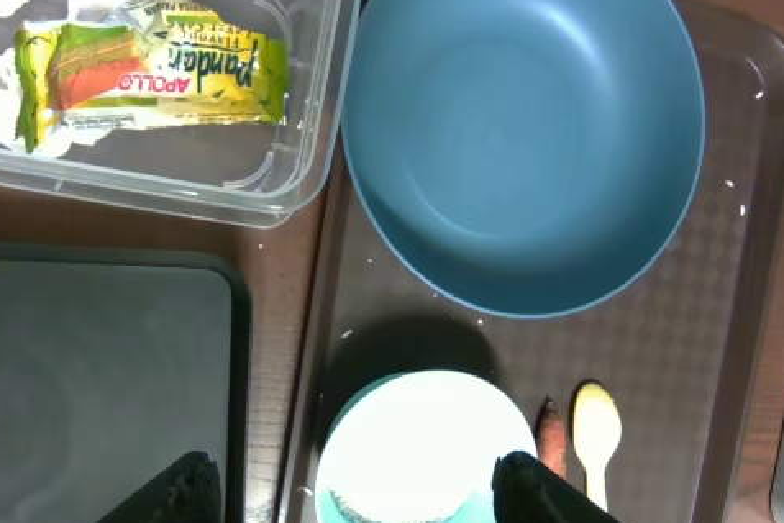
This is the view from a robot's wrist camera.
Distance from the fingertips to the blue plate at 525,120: twenty-eight centimetres.
